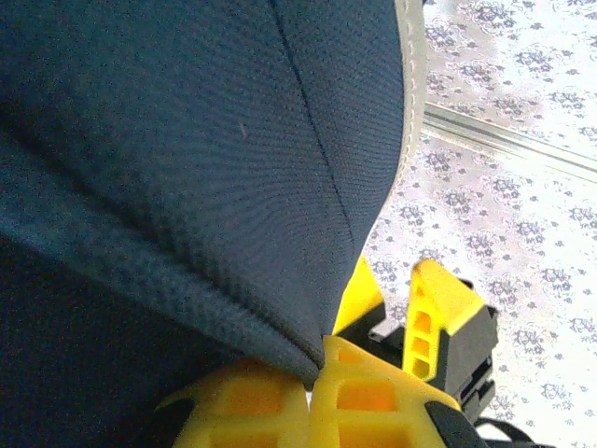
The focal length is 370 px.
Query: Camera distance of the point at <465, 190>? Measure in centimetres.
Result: 66.6cm
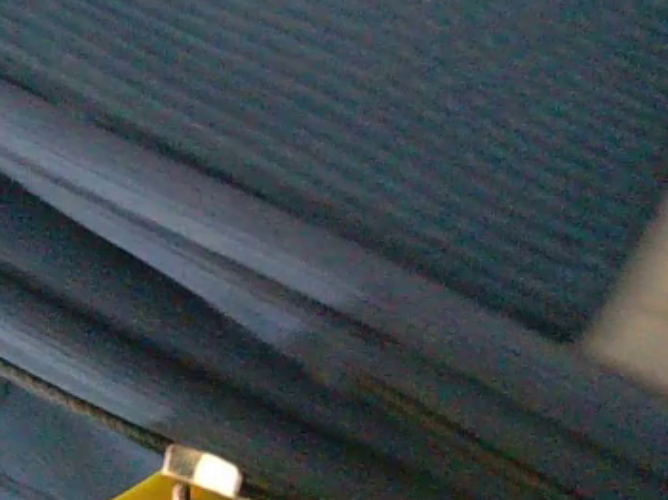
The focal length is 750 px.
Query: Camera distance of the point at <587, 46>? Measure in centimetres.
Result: 7.0cm
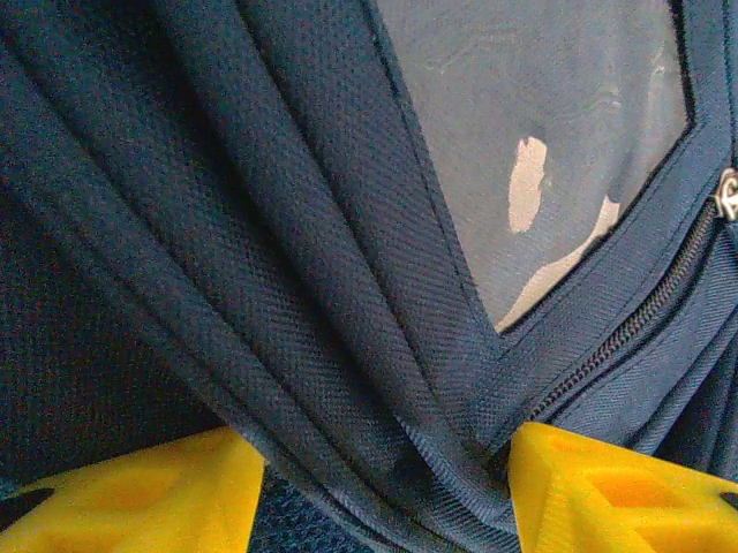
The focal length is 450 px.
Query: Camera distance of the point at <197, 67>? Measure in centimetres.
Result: 6.0cm
